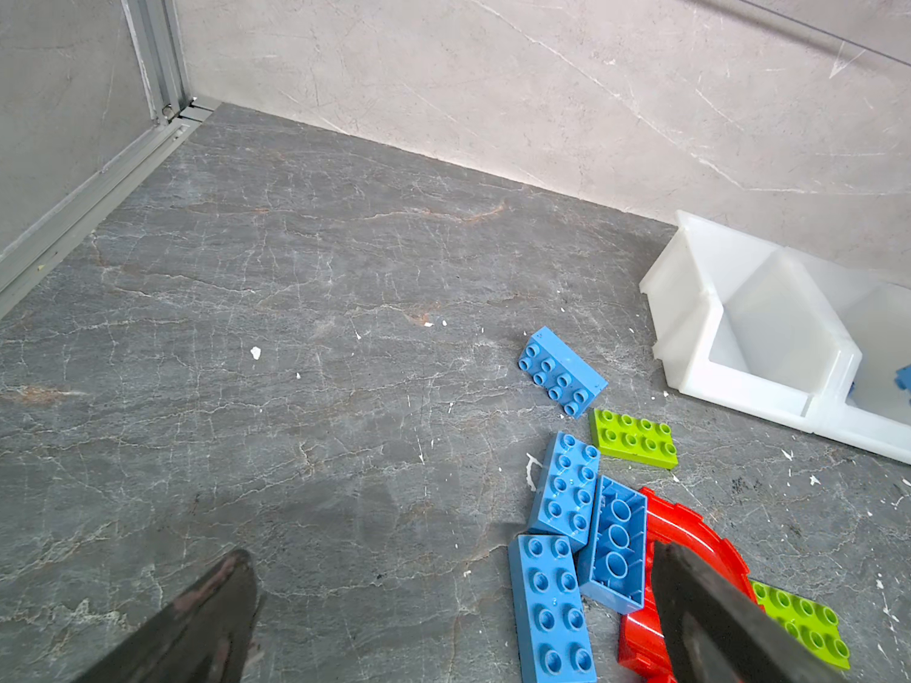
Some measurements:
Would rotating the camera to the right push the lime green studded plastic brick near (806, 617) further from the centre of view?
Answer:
No.
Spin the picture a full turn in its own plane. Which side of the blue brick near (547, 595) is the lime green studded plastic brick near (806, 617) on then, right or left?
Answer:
Right.
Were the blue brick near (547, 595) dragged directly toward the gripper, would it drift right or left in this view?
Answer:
Left.
